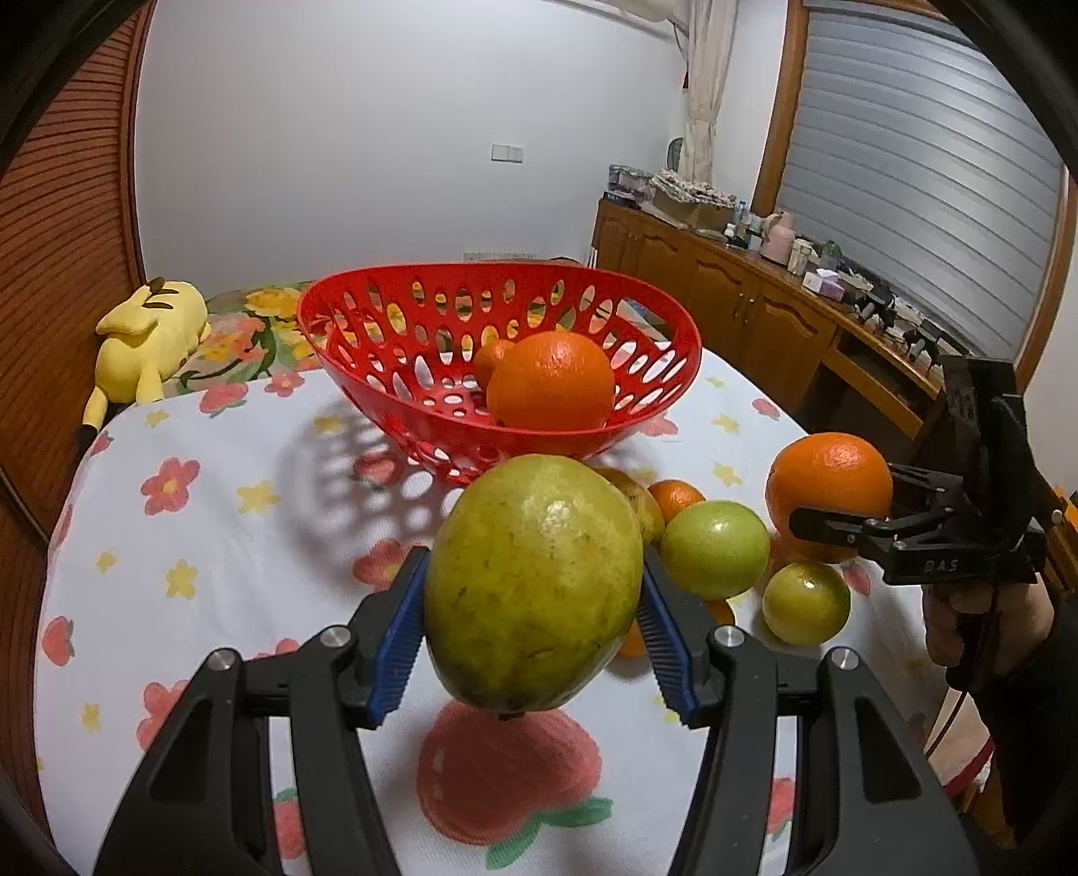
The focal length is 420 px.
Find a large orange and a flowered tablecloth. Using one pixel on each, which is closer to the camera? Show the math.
Large orange: pixel (551, 381), depth ~ 23.8 cm
Flowered tablecloth: pixel (223, 540), depth ~ 18.5 cm
Comparison: 18.5 < 23.8
Answer: flowered tablecloth
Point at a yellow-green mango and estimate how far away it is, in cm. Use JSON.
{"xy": [533, 587], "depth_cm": 8.3}
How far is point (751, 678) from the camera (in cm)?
6.0
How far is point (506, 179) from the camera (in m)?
1.78
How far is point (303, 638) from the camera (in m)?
0.16
